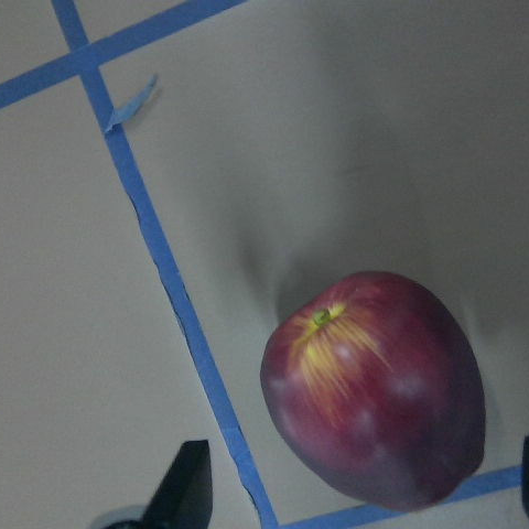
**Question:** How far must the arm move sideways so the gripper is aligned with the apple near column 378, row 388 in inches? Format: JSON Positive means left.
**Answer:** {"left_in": -0.2}

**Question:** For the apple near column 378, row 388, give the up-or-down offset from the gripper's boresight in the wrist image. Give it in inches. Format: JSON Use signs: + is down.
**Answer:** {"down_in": -0.7}

